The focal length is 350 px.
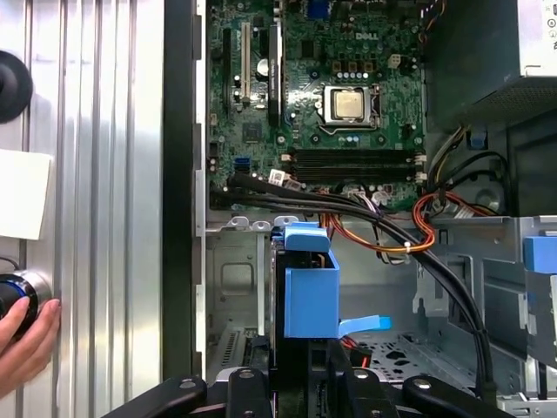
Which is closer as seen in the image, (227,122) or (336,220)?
(336,220)

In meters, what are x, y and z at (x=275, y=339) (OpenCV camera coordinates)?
(-0.001, 0.046, 0.126)

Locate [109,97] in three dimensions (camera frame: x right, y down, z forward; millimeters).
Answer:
(-197, -135, 397)

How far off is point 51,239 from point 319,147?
12.65 inches

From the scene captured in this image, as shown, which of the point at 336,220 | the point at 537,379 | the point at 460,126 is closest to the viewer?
the point at 537,379

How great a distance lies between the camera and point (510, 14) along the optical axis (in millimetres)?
264

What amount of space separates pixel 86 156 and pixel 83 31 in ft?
0.486

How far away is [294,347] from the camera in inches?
4.93

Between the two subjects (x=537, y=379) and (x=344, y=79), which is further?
(x=344, y=79)

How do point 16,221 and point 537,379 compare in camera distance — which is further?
point 16,221

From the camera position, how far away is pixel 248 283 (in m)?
0.391

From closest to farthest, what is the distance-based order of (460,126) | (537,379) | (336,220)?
(537,379) < (336,220) < (460,126)

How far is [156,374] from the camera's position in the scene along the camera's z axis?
387 millimetres

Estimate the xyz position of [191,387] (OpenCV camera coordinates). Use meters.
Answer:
(-0.026, 0.051, 0.101)

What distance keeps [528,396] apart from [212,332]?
28.8 centimetres

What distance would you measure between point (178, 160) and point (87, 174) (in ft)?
0.750

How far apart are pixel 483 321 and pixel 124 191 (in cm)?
38.3

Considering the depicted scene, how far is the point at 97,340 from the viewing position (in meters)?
0.387

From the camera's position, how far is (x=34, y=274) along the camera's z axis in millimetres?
384

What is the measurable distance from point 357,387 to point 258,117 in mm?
331

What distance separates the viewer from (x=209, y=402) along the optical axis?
10.1cm

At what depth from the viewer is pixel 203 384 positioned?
102 millimetres

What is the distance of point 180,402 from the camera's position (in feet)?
0.308
